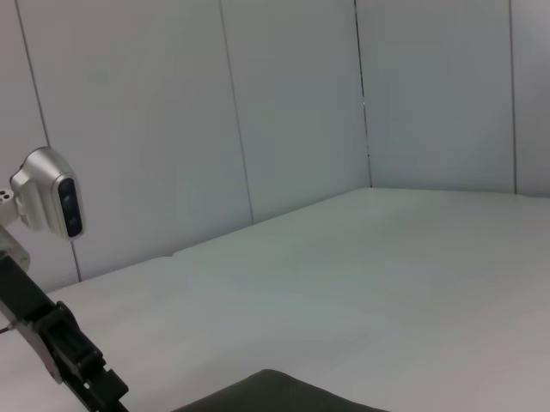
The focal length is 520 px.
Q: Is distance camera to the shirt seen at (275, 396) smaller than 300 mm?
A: Nope
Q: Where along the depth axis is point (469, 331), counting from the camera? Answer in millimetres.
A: About 539 mm
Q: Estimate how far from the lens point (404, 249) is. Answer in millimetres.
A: About 832 mm
